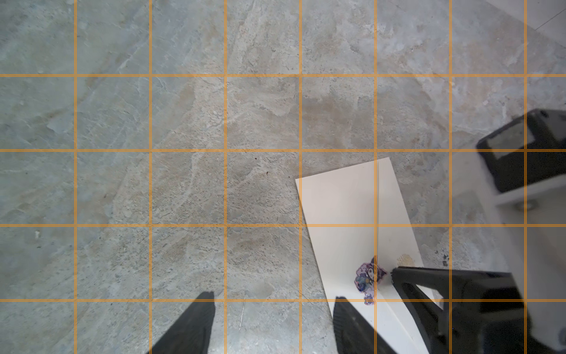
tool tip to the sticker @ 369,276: 0.131 m.
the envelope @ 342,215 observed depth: 0.191 m.
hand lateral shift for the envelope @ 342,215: Right by 0.069 m.
